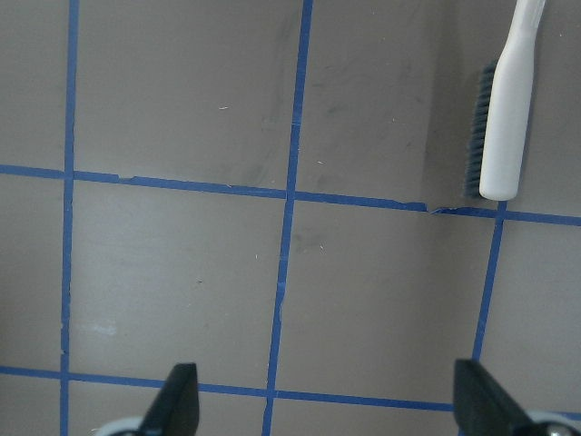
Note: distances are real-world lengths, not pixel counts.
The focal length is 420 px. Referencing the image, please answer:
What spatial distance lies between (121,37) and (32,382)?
0.413m

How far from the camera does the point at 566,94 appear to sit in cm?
45.4

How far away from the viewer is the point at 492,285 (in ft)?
1.599

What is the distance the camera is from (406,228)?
476 mm

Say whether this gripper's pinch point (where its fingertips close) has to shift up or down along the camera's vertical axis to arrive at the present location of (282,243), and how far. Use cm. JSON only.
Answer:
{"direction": "up", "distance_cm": 3.0}

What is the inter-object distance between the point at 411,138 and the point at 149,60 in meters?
0.293

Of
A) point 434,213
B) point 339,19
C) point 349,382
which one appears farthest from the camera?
point 349,382

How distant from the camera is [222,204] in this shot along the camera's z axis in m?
0.470

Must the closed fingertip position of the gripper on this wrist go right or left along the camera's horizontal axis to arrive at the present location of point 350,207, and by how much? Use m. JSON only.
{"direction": "right", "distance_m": 0.054}

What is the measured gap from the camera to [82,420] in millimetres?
510

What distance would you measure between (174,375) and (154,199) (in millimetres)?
358

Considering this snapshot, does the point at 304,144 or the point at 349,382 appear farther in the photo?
the point at 349,382

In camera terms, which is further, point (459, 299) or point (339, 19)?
point (459, 299)

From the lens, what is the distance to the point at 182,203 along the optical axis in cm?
47.0

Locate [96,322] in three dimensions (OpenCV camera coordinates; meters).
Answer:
(-0.227, 0.120, 0.491)

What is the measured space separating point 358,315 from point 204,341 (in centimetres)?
18.2

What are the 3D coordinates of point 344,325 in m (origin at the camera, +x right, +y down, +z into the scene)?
(0.062, 0.124, 0.493)

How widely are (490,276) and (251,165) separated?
0.988ft

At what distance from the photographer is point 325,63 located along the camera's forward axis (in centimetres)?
44.8

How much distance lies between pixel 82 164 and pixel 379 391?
0.430 meters

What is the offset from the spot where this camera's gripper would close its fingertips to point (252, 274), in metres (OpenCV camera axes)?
(-0.057, 0.005, 0.322)

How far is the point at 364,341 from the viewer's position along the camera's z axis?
497 millimetres

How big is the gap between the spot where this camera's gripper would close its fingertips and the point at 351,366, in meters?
0.365

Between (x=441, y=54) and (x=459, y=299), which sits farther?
(x=459, y=299)

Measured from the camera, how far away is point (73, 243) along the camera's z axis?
476 millimetres

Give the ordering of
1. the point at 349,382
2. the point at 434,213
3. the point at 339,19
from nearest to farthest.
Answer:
the point at 339,19 < the point at 434,213 < the point at 349,382

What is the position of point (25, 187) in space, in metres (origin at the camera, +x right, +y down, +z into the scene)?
(-0.295, -0.035, 0.466)
